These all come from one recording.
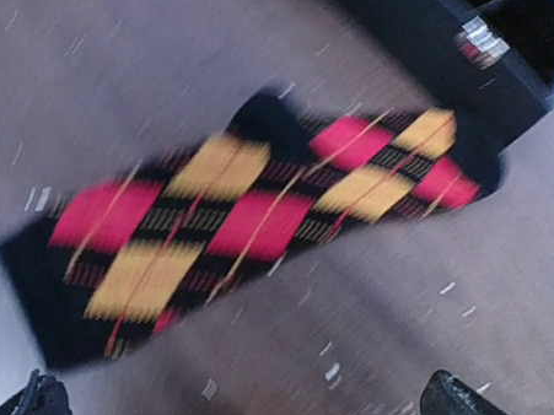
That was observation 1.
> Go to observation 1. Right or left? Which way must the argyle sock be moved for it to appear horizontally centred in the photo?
right
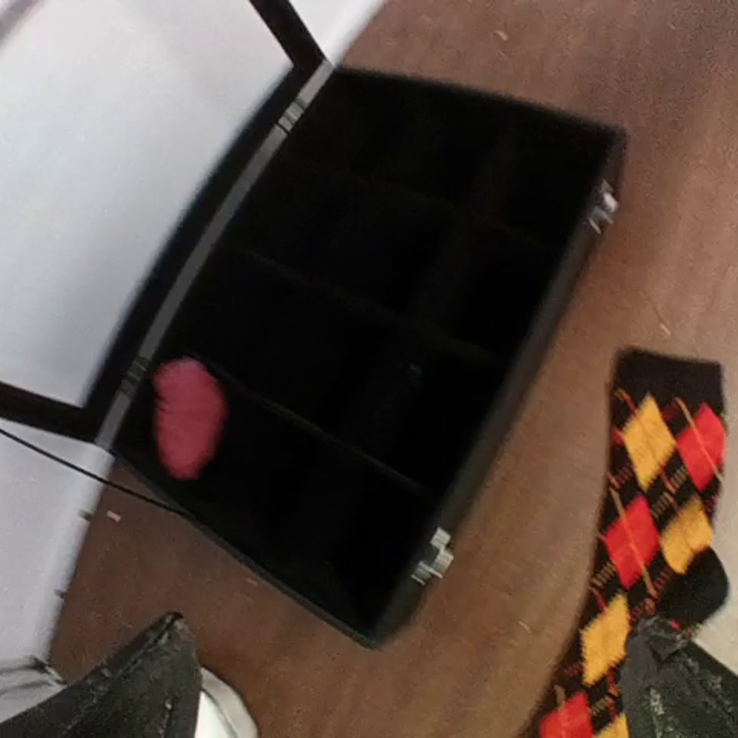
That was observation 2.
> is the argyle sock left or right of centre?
right
